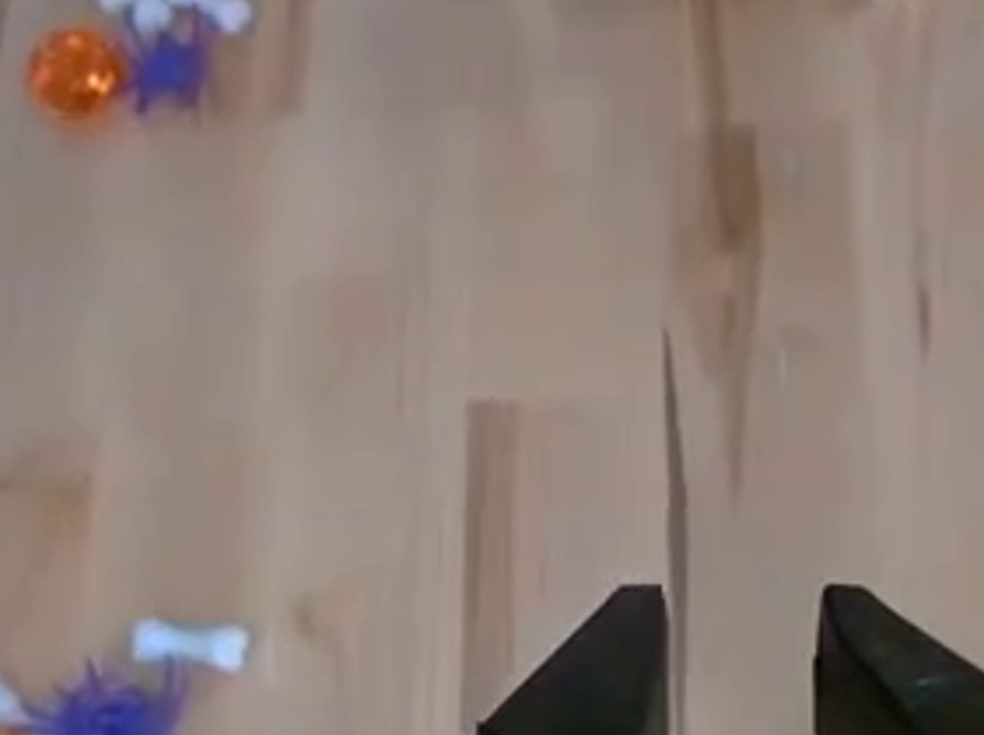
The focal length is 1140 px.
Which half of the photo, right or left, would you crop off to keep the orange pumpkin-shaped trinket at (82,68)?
right
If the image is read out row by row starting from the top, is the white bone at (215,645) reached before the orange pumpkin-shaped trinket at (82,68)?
no
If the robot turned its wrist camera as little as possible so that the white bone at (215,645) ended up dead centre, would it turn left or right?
left
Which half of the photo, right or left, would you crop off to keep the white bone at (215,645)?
right
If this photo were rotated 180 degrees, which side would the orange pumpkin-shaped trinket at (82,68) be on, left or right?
right
